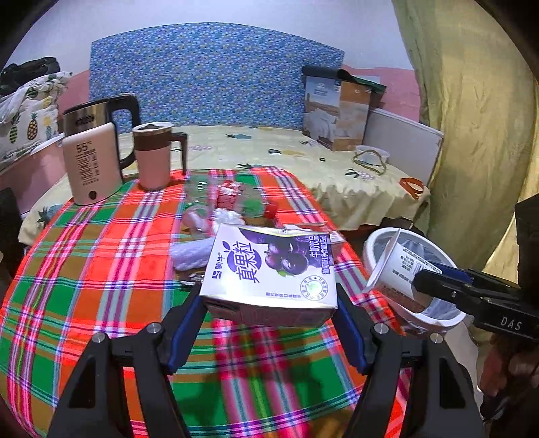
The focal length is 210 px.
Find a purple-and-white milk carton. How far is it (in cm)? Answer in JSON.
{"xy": [264, 276], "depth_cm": 10.2}
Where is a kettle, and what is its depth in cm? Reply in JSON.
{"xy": [94, 166], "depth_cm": 29.9}
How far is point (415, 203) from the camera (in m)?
0.84
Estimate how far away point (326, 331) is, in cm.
19.7
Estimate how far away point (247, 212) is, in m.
0.36
